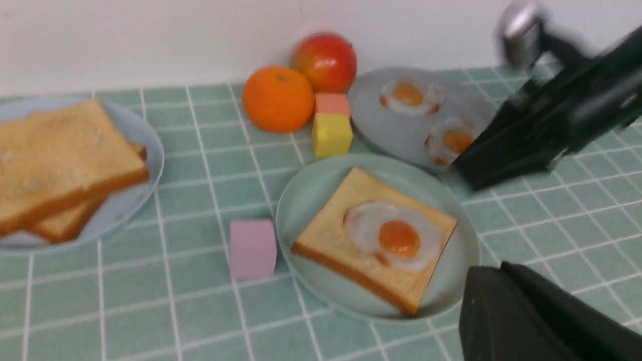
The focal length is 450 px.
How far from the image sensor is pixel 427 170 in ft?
1.600

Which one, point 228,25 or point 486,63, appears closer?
point 228,25

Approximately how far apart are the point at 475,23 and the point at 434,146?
0.212 meters

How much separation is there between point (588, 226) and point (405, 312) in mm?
263

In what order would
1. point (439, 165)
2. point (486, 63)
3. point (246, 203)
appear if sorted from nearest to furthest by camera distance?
point (246, 203) < point (439, 165) < point (486, 63)

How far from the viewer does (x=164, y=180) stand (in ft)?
1.386

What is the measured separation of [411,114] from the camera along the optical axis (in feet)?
1.817

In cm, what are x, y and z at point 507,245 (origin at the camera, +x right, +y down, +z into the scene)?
(18.1, 5.9, 44.7)

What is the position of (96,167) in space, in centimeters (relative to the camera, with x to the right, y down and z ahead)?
(-19.1, -1.6, 38.2)

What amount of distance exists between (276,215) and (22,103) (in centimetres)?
27.3

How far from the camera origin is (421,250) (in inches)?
15.26

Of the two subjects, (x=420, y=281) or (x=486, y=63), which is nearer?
(x=420, y=281)

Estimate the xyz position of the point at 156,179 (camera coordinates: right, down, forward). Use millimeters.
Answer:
(-150, -6, 406)

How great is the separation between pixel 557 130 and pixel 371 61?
315mm

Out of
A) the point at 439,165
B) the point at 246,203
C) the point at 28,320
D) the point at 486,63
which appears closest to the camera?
the point at 28,320

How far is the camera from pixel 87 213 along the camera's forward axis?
0.368 meters

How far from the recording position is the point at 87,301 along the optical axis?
1.087 ft

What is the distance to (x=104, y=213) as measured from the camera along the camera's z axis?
0.384 meters

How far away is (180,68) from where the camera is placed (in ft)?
1.679

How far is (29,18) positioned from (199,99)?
0.171m

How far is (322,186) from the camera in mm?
442

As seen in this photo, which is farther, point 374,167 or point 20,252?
point 374,167

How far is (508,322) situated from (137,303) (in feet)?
1.009
